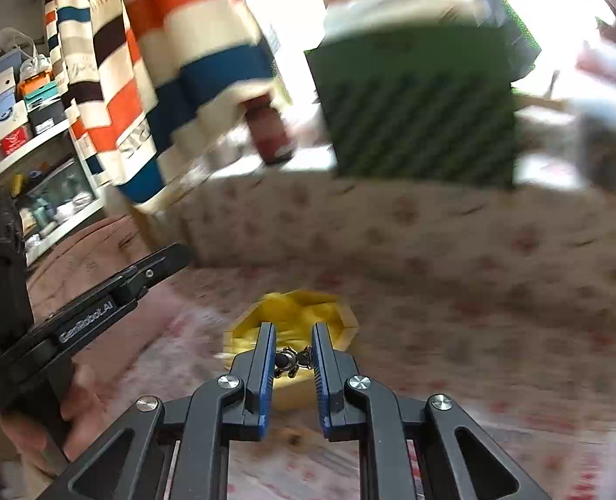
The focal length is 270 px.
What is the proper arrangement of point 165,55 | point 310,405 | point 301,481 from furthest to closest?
point 165,55
point 310,405
point 301,481

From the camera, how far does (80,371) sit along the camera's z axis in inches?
4.47

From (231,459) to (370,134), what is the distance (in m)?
0.306

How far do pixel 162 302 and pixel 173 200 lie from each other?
0.742ft

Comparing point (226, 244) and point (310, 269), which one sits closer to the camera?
point (310, 269)

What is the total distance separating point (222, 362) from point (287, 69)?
0.392 metres

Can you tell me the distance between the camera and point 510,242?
207 millimetres

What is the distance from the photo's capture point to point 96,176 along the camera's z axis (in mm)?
641

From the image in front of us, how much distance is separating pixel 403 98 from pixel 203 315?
0.355 m

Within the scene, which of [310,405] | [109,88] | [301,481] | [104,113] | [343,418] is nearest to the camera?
[343,418]

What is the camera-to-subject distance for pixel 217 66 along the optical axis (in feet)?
0.847

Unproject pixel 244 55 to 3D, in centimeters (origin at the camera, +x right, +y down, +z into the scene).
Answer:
(-7.5, -24.5, 26.6)

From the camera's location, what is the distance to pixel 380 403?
0.063 meters

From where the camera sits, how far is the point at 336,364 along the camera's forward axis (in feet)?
0.280

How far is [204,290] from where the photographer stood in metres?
0.424

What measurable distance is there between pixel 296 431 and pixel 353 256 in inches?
8.71

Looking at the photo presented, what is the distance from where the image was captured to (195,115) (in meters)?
0.295

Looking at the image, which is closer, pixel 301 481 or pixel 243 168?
pixel 301 481

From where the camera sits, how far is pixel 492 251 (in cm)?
22.5

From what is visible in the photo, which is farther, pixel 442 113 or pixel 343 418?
pixel 442 113

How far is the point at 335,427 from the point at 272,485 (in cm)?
16.7

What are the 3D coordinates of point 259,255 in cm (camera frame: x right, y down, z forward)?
(-8.4, 1.0, 46.5)

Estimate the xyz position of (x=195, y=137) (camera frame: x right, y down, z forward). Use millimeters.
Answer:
(-143, -148, 307)
